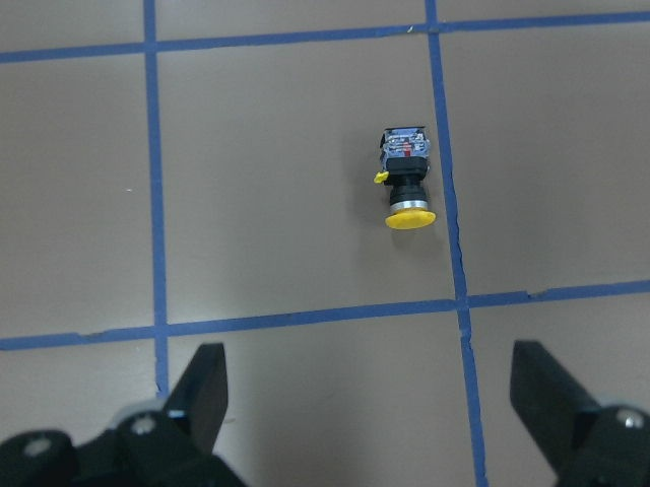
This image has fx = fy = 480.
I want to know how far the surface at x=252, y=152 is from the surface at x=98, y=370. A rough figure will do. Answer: About 21 cm.
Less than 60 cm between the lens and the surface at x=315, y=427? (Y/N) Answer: Y.
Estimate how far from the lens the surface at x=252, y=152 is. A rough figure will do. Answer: The camera is 39 cm from the surface at x=252, y=152.
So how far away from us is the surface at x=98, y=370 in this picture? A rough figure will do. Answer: The depth is 36 cm.
